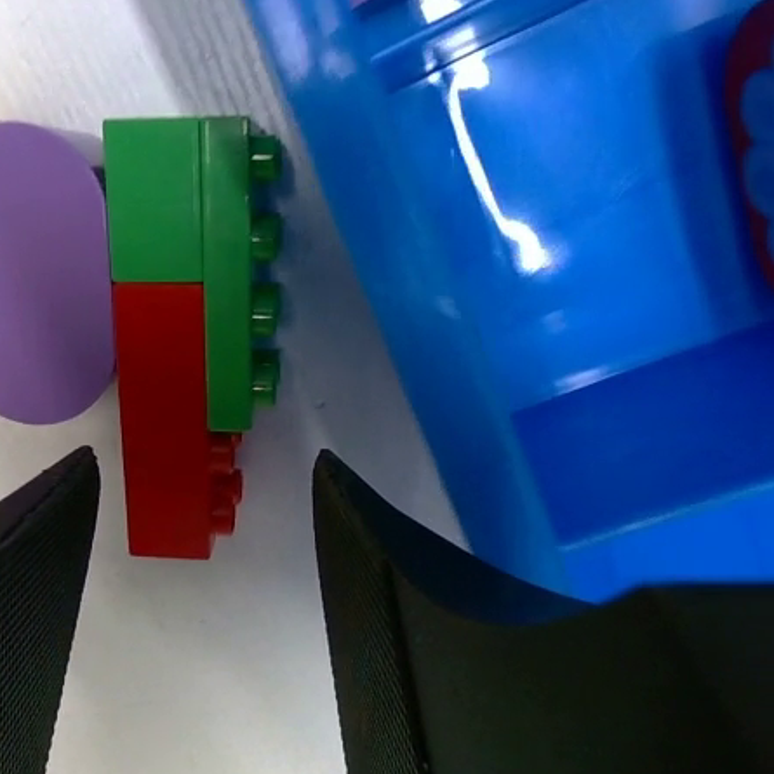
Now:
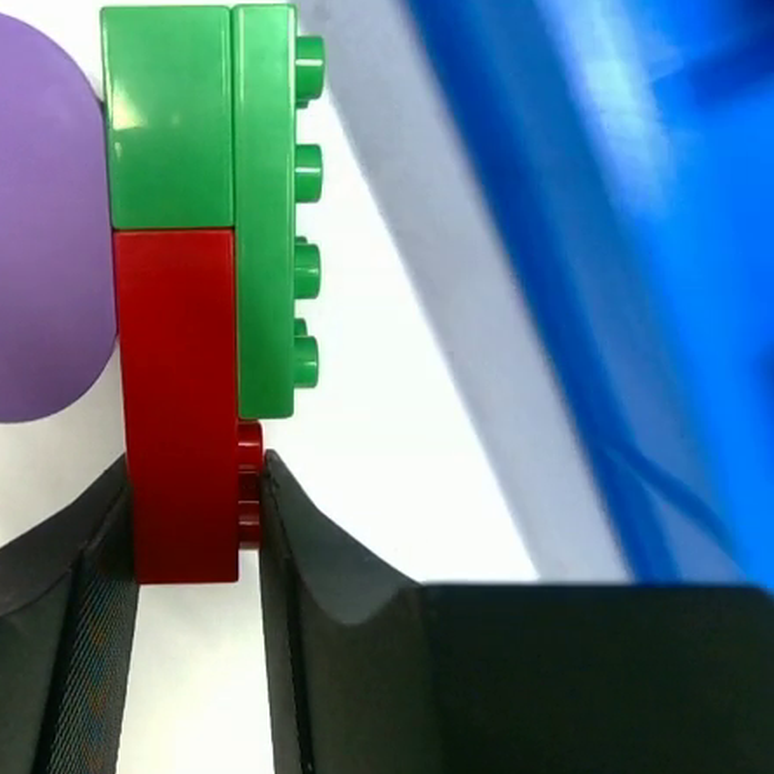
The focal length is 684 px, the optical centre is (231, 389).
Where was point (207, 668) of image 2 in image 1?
out of view
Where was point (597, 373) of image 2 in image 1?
hidden
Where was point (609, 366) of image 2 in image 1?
hidden
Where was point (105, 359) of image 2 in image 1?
moved
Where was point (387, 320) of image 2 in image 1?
hidden
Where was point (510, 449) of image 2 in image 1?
hidden
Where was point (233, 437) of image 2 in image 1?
moved
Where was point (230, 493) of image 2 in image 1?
moved
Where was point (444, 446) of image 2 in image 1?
hidden
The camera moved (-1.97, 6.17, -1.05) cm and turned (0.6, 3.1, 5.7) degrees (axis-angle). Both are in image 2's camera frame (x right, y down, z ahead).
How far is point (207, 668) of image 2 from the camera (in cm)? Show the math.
Match in image 1: out of view, so can't triangulate
Estimated depth ≈ 23.5 cm
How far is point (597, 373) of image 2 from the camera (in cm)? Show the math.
Match in image 1: hidden, so can't triangulate
Estimated depth ≈ 17.3 cm
